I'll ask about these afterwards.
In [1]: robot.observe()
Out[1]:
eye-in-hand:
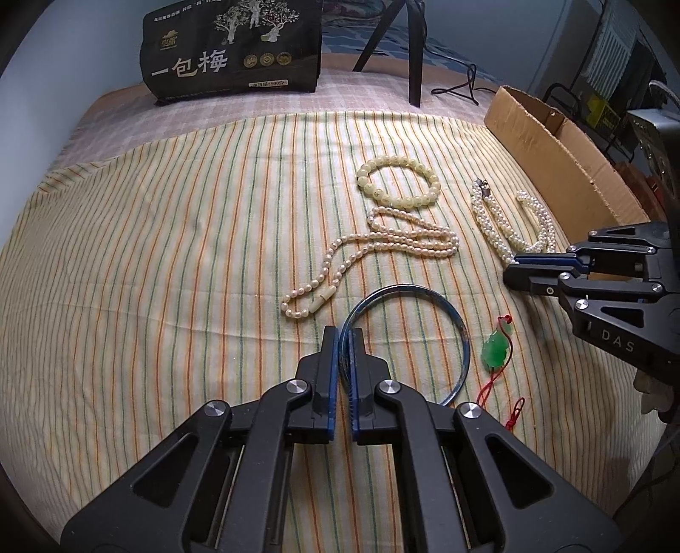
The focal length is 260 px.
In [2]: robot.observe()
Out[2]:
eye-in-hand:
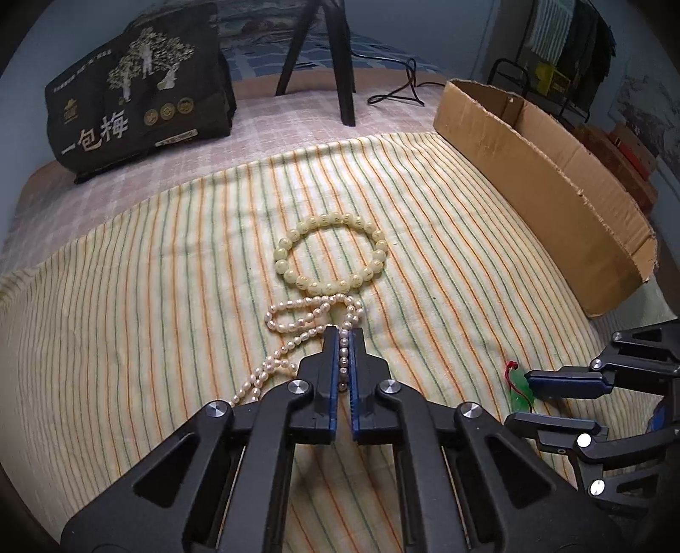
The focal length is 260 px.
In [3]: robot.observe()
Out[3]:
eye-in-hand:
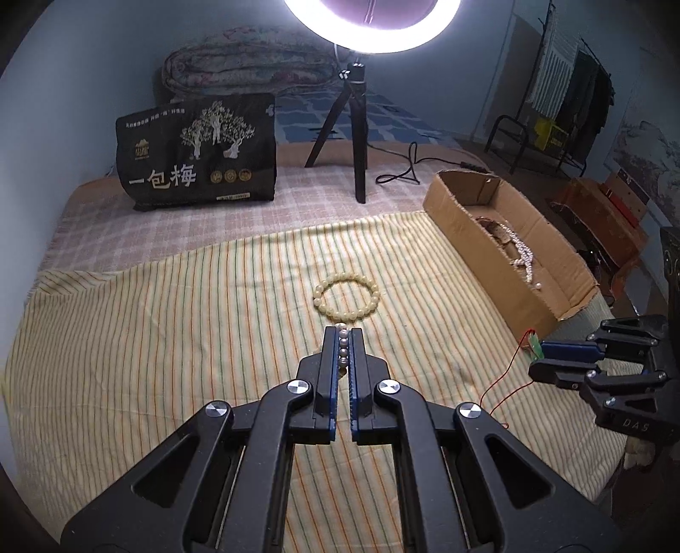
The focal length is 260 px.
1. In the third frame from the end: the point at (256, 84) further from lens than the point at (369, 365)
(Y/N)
Y
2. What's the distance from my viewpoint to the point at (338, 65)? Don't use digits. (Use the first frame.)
three hundred twenty-six millimetres
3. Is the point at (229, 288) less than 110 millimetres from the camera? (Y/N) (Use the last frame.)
N
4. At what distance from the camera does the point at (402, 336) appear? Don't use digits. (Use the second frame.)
one hundred twenty-seven millimetres
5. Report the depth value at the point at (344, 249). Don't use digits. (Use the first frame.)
one hundred fifty millimetres
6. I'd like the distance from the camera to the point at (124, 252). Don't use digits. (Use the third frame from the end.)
one hundred thirty-two millimetres
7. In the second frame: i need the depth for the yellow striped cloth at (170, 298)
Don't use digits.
one hundred twenty-seven millimetres
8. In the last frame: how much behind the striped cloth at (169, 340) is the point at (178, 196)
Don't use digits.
one hundred six millimetres
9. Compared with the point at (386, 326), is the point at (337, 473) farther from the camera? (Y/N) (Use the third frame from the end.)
N
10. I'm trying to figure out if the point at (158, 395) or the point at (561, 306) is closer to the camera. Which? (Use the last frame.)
the point at (158, 395)
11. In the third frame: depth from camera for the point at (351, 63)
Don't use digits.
two hundred seventy-six millimetres
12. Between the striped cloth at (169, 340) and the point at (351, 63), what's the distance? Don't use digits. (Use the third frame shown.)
three hundred ninety millimetres
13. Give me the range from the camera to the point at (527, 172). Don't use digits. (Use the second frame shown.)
one hundred fifty-five millimetres
